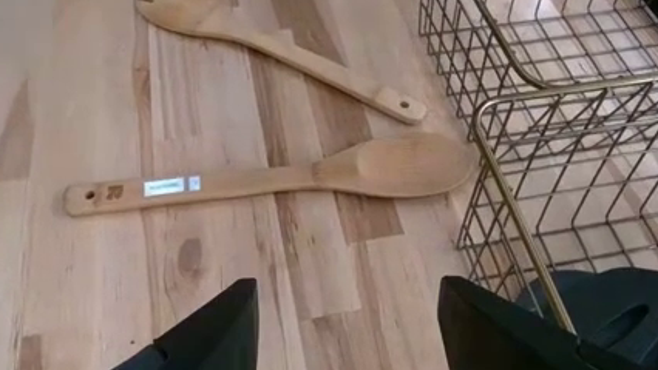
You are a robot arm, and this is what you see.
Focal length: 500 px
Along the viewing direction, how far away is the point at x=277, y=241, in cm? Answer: 35.4 centimetres.
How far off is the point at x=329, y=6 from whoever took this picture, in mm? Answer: 500 millimetres.
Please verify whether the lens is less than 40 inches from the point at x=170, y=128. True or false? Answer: True.
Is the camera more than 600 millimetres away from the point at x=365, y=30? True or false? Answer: False.
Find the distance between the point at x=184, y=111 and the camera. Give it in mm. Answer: 415 millimetres.
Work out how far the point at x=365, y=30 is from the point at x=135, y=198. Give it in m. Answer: 0.266 metres.
